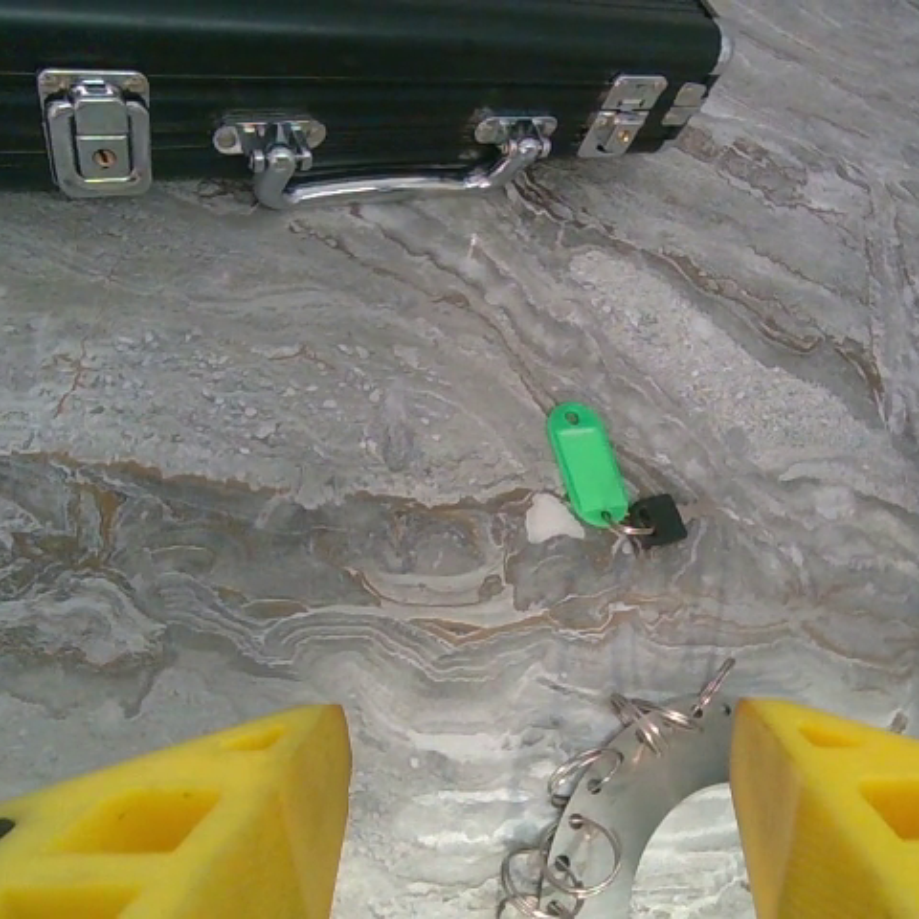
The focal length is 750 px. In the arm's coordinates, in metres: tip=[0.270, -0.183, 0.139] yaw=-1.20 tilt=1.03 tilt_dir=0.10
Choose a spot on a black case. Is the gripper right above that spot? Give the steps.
Black case: pixel (307, 56)
Spot straight below the gripper: (342, 819)
Error right in the picture ≈ -0.049 m
Error up in the picture ≈ 0.200 m
Picture right, in the arm's axes = (cos(yaw), sin(yaw)) = (cos(-1.20), sin(-1.20)) = (0.362, -0.932)
Picture up, in the arm's axes = (-sin(yaw), cos(yaw)) = (0.932, 0.362)
Move = error right × picture right + error up × picture up = -0.049 × (0.362, -0.932) + 0.200 × (0.932, 0.362) = (0.169, 0.118) m
Target = tip + move = (0.270, -0.183) + (0.169, 0.118) = (0.439, -0.065) m
Length of the move = √(0.169² + 0.118²) = 0.206 m
Lined up (within 0.02 m)? 0.206 ≥ 0.02, so no
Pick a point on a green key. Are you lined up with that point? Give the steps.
Green key: pixel (582, 460)
Spot straight below the gripper: (342, 819)
Error right in the picture ≈ 0.070 m
Error up in the picture ≈ 0.119 m
Picture right, in the arm's axes = (cos(yaw), sin(yaw)) = (cos(-1.20), sin(-1.20)) = (0.362, -0.932)
Picture up, in the arm's axes = (-sin(yaw), cos(yaw)) = (0.932, 0.362)
Move = error right × picture right + error up × picture up = 0.070 × (0.362, -0.932) + 0.119 × (0.932, 0.362) = (0.136, -0.022) m
Target = tip + move = (0.270, -0.183) + (0.136, -0.022) = (0.406, -0.205) m
Length of the move = √(0.136² + (-0.022)²) = 0.138 m
Lined up (within 0.02 m)? 0.138 ≥ 0.02, so no
